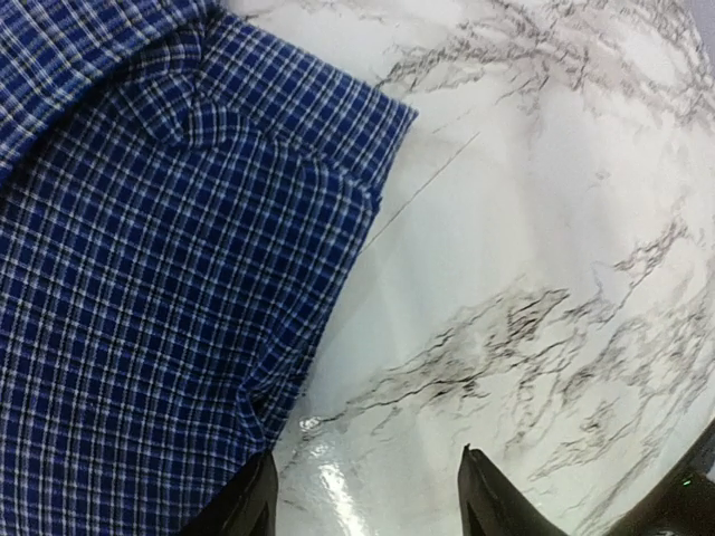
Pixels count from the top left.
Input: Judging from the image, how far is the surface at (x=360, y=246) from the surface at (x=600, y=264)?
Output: About 12.4 cm
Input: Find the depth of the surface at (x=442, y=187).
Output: About 13.6 cm
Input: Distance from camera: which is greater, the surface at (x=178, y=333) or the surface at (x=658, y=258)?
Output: The surface at (x=658, y=258)
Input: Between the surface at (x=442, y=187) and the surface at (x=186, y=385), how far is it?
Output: About 11.6 cm
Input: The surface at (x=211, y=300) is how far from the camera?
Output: About 11.5 cm
